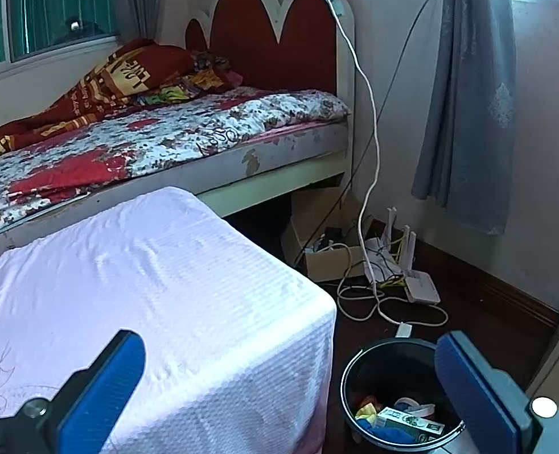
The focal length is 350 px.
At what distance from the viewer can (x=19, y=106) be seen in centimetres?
151.5

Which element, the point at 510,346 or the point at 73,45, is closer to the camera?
the point at 510,346

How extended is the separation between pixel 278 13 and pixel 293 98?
1.698ft

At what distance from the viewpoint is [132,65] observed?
148.1cm

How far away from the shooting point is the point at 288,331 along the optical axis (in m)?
0.402

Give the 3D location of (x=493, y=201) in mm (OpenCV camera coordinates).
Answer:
(525, -67, 743)

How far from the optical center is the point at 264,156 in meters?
1.025

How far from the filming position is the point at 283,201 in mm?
1352

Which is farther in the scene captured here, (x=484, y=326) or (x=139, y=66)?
(x=139, y=66)

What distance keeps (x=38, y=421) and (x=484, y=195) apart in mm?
903

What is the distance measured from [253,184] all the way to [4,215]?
0.704m

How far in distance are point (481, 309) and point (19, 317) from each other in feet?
3.902

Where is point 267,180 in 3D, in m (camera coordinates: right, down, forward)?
(-0.037, -0.146, 1.080)

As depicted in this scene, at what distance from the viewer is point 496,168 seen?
2.333 ft

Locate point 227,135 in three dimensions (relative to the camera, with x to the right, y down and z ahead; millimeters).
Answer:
(-146, -255, 944)

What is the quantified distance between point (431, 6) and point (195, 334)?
3.452 feet

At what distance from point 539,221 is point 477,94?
417 millimetres

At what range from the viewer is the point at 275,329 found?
0.400m

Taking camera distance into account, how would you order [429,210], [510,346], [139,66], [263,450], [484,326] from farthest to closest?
1. [139,66]
2. [429,210]
3. [484,326]
4. [510,346]
5. [263,450]

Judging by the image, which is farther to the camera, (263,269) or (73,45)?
(73,45)

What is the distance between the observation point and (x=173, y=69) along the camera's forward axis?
1.457m

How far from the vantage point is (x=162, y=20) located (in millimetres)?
1880

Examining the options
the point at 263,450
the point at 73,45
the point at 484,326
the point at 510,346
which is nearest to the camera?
the point at 263,450
